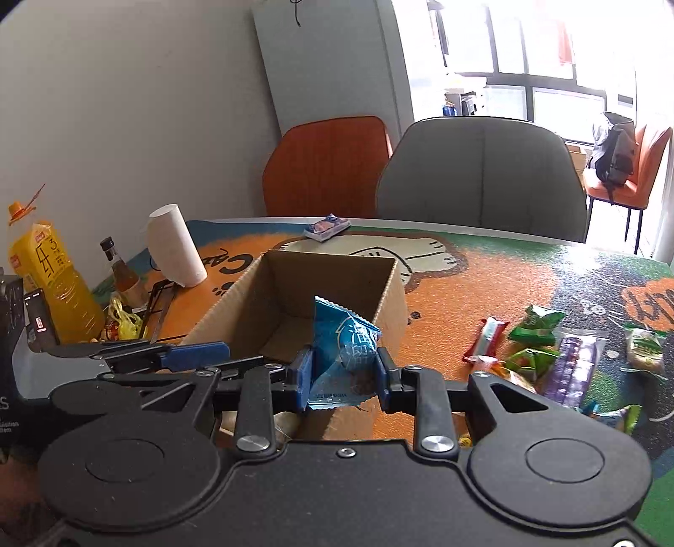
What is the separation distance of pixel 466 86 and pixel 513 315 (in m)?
1.81

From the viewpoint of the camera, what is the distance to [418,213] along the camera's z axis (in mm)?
694

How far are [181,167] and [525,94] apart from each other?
2.95 m

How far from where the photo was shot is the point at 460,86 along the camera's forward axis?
1492mm

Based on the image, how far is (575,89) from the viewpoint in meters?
1.93

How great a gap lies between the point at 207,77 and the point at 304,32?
14.04 inches

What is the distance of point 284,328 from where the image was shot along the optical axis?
1.235 feet

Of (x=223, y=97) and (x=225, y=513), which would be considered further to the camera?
(x=223, y=97)

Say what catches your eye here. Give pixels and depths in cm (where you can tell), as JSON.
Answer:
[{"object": "blue snack packet", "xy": [346, 337], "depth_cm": 13.6}, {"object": "box", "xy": [329, 278], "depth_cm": 33.3}, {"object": "yellow drink bottle", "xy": [46, 274]}, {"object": "small dark bottle", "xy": [122, 269], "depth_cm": 45.4}]

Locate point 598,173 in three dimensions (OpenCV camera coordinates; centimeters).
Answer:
(141.4, -58.7, 127.2)

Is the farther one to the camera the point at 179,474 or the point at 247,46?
the point at 247,46

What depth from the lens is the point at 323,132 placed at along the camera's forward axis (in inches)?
37.07

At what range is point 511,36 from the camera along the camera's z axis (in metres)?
1.95

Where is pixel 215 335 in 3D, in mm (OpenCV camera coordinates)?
(-127, 56, 283)

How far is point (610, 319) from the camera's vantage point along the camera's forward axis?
288 millimetres

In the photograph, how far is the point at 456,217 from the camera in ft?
2.27

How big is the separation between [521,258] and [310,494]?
469 mm

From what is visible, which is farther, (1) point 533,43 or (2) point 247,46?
(1) point 533,43
